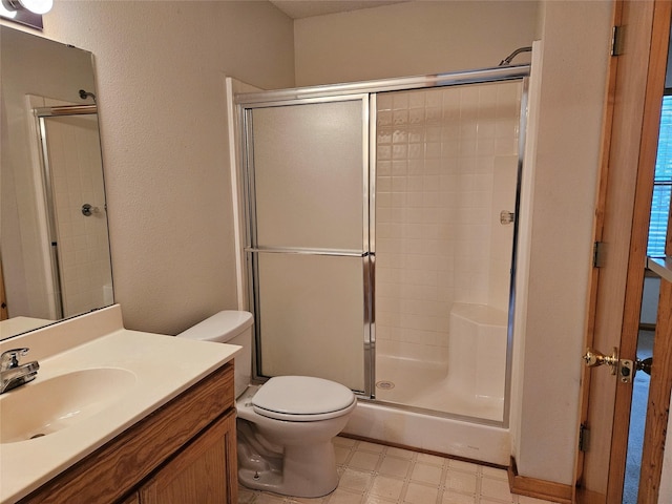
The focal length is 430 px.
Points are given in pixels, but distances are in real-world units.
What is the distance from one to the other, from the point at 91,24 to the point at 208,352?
1196 mm

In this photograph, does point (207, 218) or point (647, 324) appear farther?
point (207, 218)

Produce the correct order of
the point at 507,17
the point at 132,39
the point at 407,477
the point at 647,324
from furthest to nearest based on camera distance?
the point at 507,17, the point at 407,477, the point at 132,39, the point at 647,324

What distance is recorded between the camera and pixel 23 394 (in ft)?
3.81

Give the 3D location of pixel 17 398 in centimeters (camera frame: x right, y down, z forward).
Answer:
(-84, 39, 115)

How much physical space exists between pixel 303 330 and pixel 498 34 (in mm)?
2034

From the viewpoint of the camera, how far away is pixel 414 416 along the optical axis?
7.25 feet

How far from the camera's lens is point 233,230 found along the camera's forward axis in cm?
237

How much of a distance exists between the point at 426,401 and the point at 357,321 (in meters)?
0.62

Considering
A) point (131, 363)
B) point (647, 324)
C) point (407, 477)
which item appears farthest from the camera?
point (407, 477)

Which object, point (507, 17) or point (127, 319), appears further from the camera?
point (507, 17)

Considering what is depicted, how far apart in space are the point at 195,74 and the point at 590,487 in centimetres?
233

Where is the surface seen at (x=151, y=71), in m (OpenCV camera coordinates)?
(-0.75, -0.73, 1.77)

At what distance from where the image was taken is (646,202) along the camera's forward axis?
1.00m

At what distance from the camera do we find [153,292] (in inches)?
71.8

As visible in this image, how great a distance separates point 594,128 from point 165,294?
1.84m

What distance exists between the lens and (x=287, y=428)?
179 cm

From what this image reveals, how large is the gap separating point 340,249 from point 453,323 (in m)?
0.94

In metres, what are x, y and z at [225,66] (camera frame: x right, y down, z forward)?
(-0.57, -0.95, 2.23)

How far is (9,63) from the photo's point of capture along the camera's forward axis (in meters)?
1.26

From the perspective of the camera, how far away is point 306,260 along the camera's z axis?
7.91ft

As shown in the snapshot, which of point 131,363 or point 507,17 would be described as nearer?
point 131,363

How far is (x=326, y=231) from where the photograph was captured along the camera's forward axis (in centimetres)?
233
